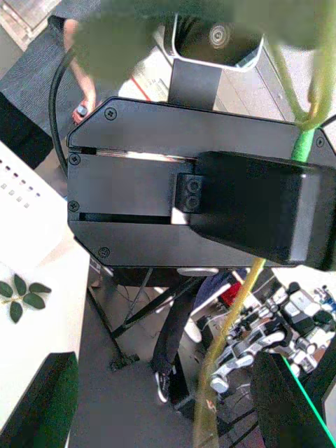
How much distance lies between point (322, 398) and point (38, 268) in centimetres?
61.6

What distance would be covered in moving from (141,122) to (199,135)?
0.023m

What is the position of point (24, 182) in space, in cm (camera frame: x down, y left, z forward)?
(-11.5, 38.7, 74.7)

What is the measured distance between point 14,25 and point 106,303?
3.738 meters

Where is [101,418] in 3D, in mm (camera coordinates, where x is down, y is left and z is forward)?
(1096, 364, 1530)

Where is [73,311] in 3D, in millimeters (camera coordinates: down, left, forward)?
(214, 225, 666)

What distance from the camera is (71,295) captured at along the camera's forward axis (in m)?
0.703

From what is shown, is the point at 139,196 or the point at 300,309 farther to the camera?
the point at 300,309

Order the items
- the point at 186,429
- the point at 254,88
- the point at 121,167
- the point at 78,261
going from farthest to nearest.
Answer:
the point at 254,88, the point at 186,429, the point at 78,261, the point at 121,167

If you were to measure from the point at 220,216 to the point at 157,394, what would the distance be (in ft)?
7.893

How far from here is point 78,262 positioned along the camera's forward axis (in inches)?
33.50

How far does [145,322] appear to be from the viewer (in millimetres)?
2776

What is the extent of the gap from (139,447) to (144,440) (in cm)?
7.0

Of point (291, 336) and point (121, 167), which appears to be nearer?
point (121, 167)

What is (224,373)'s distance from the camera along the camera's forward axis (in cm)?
238.7

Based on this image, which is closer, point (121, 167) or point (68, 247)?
point (121, 167)

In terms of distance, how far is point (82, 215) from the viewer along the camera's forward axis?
0.112 m

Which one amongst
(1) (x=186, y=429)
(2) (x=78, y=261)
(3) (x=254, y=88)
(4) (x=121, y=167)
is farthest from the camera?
(3) (x=254, y=88)

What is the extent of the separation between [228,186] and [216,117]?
3.7 cm

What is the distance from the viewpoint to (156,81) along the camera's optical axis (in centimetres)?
540.8

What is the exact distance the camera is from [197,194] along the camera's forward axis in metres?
0.104

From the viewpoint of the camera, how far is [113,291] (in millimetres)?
2729

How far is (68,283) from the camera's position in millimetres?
732
